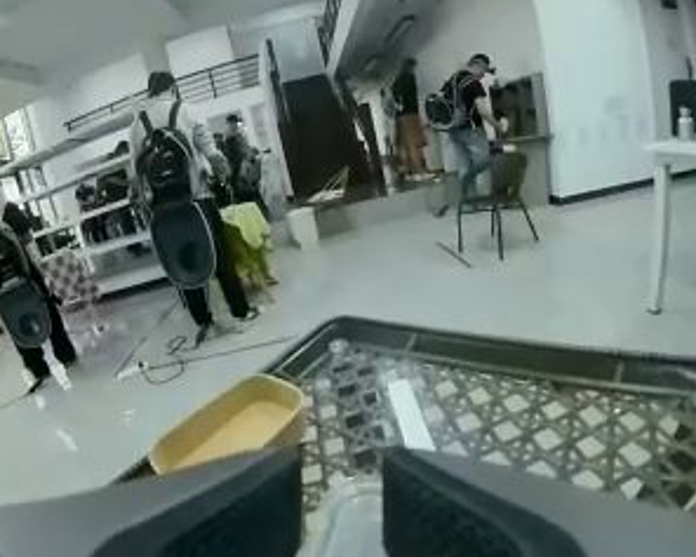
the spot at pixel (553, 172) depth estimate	125.4 in.
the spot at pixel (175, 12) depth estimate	107.6 in.
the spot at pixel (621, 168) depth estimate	123.6 in.
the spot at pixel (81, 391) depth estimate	72.4 in.
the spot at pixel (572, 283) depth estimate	72.4 in.
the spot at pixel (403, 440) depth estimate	14.0 in.
